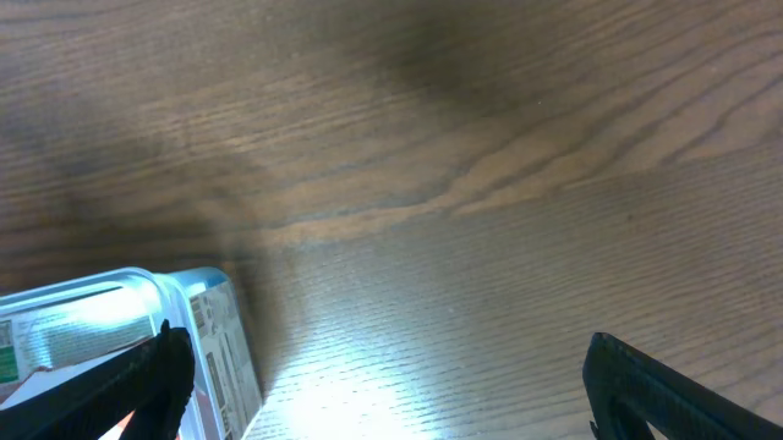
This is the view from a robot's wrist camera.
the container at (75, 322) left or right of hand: left
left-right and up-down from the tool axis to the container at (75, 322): 0.174 m to the left, 0.072 m down
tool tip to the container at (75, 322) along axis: 0.101 m
